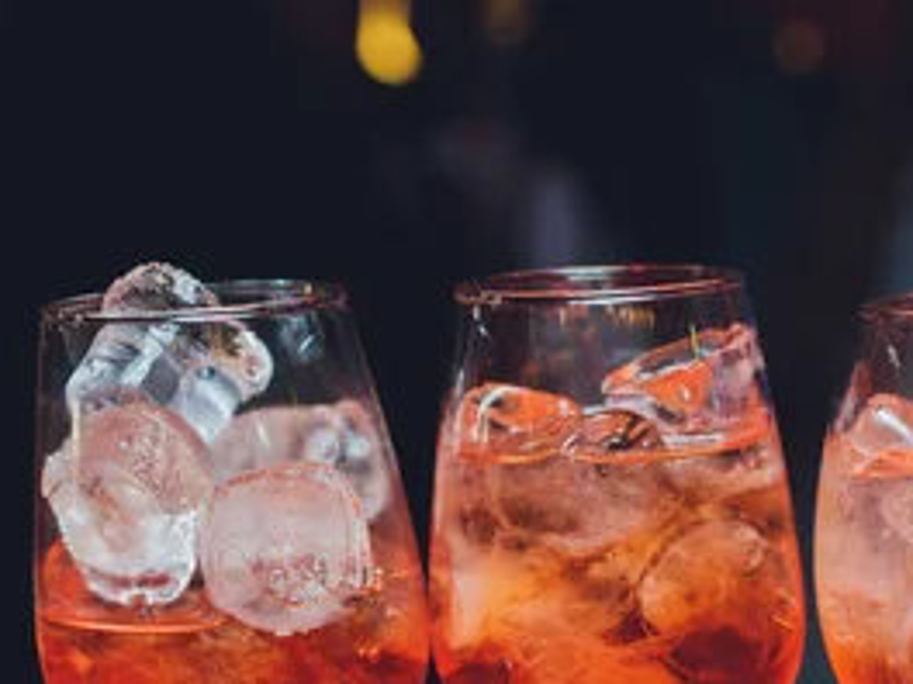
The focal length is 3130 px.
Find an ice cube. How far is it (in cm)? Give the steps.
Location: (129, 502)
Edges: (122, 405), (140, 602)
Apparent size = sqrt((140 - 122)^2 + (602 - 405)^2) = 198 px
Real size: about 3.9 cm
Distance = focal length * real size / apparent size = 3130 * 3.9 / 198 = 61.7 cm
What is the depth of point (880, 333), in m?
0.634
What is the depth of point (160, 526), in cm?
61.4
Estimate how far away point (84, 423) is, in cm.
62.1
